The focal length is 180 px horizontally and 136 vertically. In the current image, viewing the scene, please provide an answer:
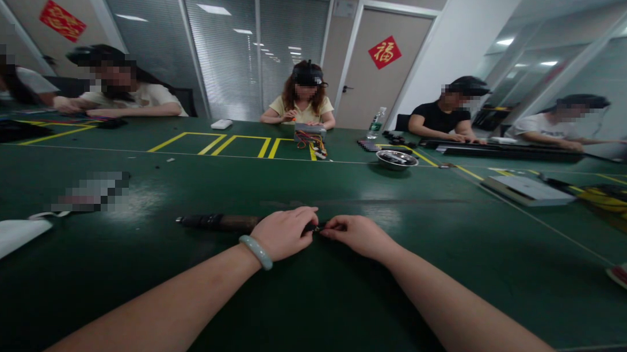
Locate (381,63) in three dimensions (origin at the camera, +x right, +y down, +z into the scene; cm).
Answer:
(90.2, -198.1, 220.6)

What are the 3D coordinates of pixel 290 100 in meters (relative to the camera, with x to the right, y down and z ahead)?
(-0.150, -0.653, 1.097)

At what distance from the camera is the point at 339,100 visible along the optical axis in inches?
105.67

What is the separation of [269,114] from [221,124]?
382 mm

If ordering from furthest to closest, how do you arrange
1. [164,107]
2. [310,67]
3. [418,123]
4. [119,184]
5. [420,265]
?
1. [418,123]
2. [164,107]
3. [310,67]
4. [119,184]
5. [420,265]

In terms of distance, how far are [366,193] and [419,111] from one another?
4.198ft

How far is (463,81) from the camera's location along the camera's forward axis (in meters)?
1.042

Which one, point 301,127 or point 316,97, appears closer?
point 301,127

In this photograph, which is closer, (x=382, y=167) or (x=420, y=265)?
(x=420, y=265)

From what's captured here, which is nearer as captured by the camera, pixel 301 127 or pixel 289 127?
pixel 301 127

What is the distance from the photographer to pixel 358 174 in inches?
25.33

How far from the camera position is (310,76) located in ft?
2.978

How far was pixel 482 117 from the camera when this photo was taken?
18.947ft

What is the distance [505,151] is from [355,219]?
1202 mm

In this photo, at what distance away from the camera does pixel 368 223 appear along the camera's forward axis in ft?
1.104

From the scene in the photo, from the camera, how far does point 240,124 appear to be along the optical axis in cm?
111.1

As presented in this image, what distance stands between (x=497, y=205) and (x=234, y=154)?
0.911m

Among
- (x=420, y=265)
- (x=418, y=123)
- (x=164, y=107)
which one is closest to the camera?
(x=420, y=265)

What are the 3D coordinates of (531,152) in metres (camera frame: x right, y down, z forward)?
(1.237, -0.183, 1.020)

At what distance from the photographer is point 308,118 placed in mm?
1201

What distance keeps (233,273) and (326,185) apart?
1.210 ft

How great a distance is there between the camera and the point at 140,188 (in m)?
0.468

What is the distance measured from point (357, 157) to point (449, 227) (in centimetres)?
44.4
